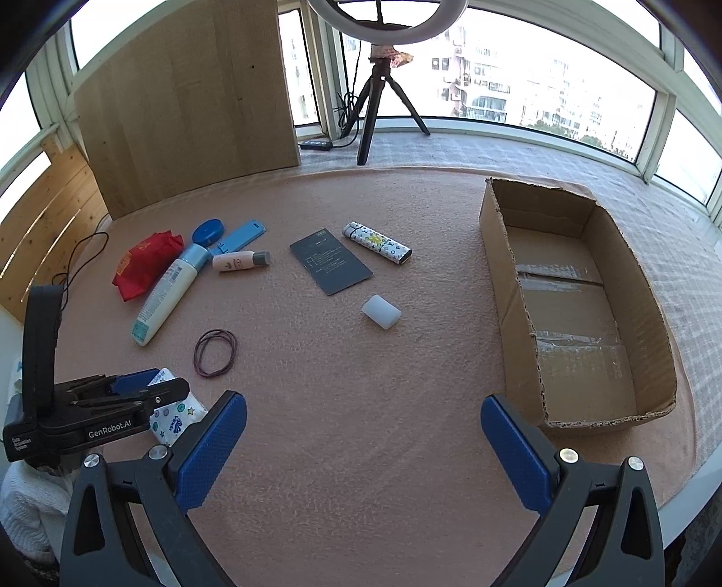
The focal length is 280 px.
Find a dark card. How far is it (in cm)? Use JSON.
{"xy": [334, 267], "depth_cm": 28.8}
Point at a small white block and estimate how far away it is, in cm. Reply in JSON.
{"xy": [377, 308], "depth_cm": 24.5}
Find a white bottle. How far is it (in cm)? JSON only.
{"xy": [176, 280], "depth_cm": 27.6}
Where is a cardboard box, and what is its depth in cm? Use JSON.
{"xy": [587, 353], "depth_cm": 20.1}
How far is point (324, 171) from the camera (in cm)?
41.2
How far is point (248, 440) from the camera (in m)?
0.20
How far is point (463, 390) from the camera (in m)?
0.21
